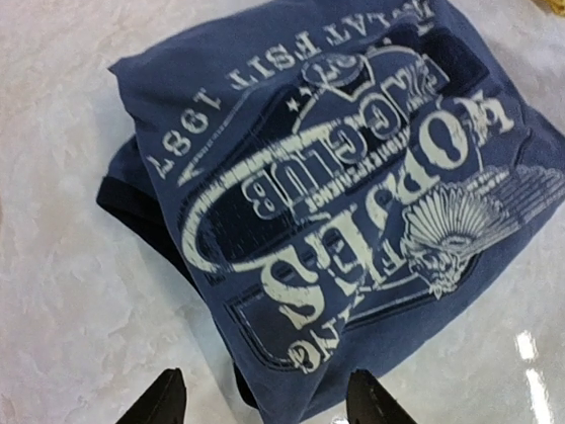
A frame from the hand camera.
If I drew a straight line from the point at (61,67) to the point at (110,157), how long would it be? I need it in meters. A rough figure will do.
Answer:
0.11
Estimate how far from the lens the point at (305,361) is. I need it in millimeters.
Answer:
167
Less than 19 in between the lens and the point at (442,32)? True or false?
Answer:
true
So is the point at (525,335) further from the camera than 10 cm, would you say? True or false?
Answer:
true
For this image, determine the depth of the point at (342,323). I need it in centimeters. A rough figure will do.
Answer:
17
